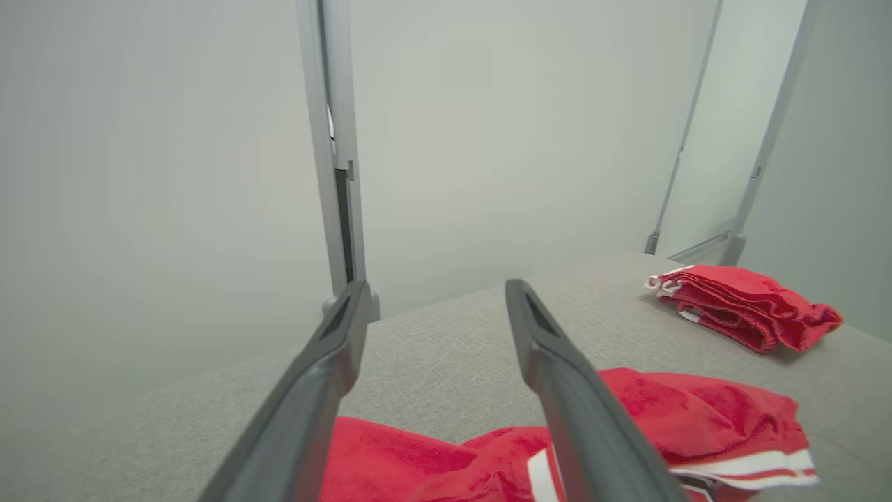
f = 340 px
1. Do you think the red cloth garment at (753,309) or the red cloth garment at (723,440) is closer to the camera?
The red cloth garment at (723,440)
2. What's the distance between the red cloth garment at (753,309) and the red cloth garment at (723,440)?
Approx. 9 in
